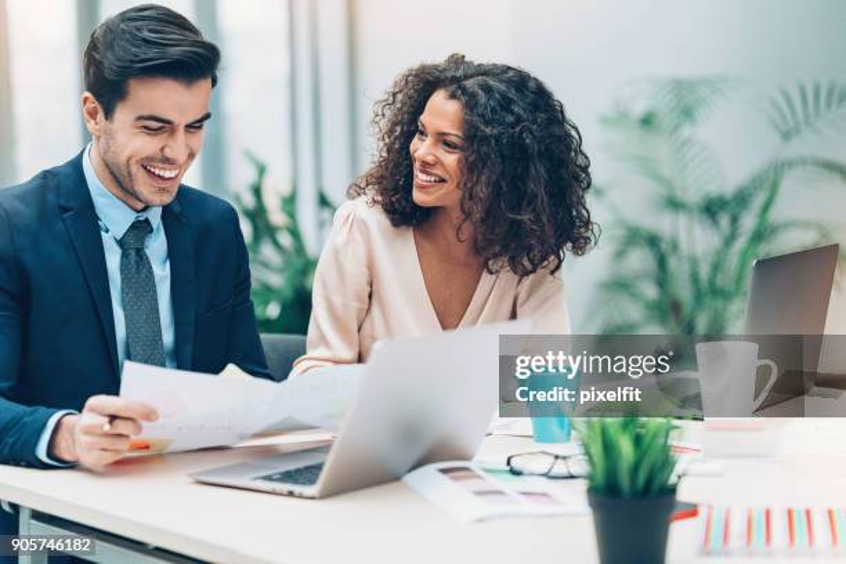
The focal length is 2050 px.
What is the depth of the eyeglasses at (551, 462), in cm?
204.9
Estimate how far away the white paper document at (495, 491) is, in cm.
195.4
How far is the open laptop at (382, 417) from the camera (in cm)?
198.0
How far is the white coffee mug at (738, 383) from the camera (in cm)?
216.4
